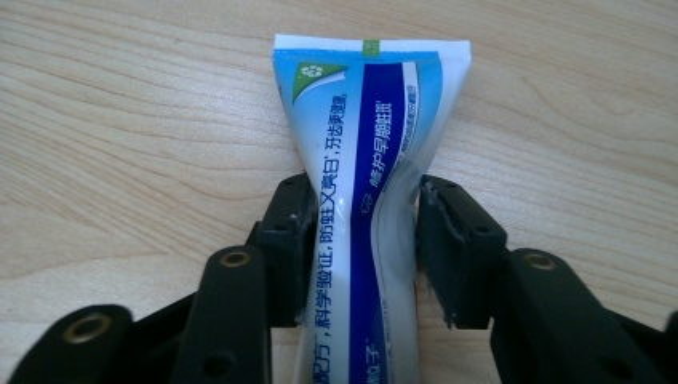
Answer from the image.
Hey, which is nearer the camera, pixel x=659, y=303 or the toothpaste tube at x=363, y=152?
A) the toothpaste tube at x=363, y=152
B) pixel x=659, y=303
-> A
Hey, which is nearer the camera, pixel x=51, y=63 or pixel x=470, y=220?
A) pixel x=51, y=63
B) pixel x=470, y=220
-> B
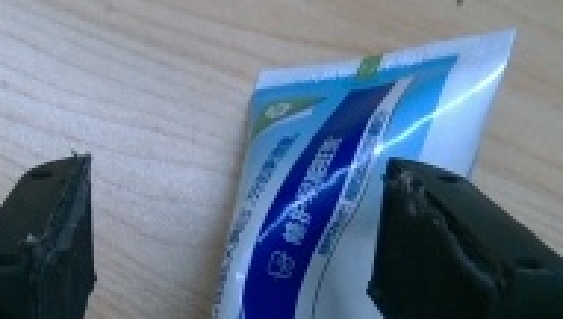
Hey, which is nearer the camera, pixel x=231, y=22 or pixel x=328, y=243?
A) pixel x=328, y=243
B) pixel x=231, y=22
-> A
Hey, which is nearer the camera, pixel x=140, y=104 or pixel x=284, y=205?
A) pixel x=140, y=104
B) pixel x=284, y=205
-> B
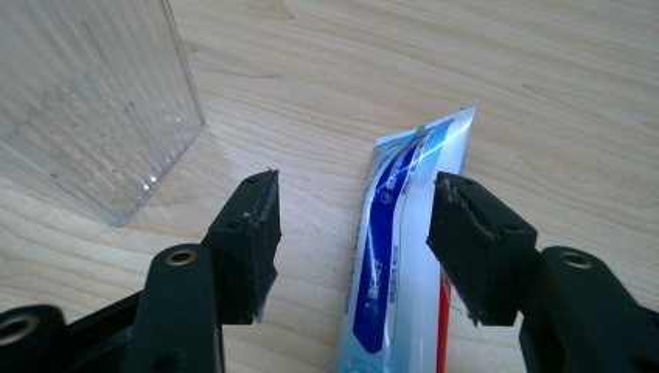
Hey, which is nearer the camera, pixel x=115, y=221 or the blue-and-white tube at x=404, y=257?
A) the blue-and-white tube at x=404, y=257
B) pixel x=115, y=221
-> A
Hey, which is nearer the camera, pixel x=159, y=114 or pixel x=625, y=333?
A) pixel x=625, y=333
B) pixel x=159, y=114
-> A
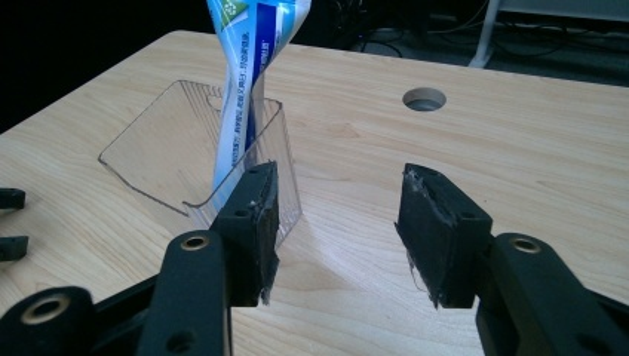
Hey, which is nearer the camera, the tube at x=248, y=82 or pixel x=310, y=272?
A) pixel x=310, y=272
B) the tube at x=248, y=82
-> B
Hey, which is nearer the camera, the holder at x=166, y=140 or pixel x=499, y=36?
A) the holder at x=166, y=140
B) pixel x=499, y=36
-> A
